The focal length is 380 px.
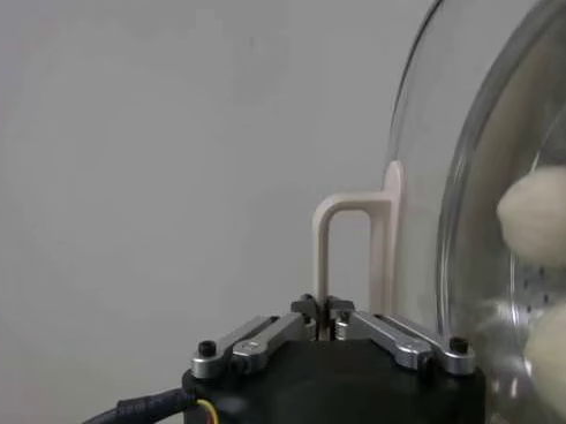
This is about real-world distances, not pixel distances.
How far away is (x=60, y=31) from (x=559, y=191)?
2.061ft

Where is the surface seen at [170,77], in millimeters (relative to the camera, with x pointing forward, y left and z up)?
(543, 159, 189)

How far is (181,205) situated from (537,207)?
452mm

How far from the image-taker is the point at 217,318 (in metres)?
0.59

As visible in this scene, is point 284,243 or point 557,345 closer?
point 557,345

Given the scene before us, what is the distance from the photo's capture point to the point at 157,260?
0.58m

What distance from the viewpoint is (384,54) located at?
51.7cm

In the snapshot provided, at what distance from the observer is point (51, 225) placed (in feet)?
1.92

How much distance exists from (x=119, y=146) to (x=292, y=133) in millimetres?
253

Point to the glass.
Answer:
[469,138]

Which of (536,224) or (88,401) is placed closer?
(536,224)

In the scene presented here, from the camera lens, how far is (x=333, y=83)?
526 millimetres

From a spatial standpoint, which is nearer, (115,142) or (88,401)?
(115,142)

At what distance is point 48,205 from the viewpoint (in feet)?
1.90

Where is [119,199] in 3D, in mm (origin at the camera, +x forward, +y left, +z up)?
(572, 242, 18)

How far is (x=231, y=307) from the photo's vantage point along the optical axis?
1.928ft

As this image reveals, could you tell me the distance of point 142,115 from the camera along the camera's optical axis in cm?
55.3

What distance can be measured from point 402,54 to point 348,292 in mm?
350
